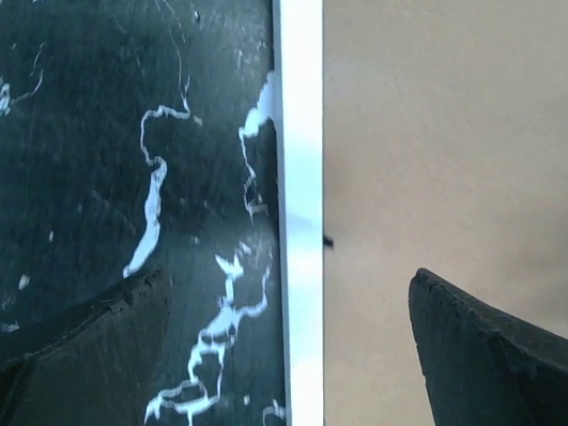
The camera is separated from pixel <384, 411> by 22.8cm.
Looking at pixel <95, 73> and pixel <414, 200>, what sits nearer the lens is pixel <95, 73>.
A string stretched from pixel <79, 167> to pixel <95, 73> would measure 3.5cm.
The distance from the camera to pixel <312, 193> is 18.9cm.
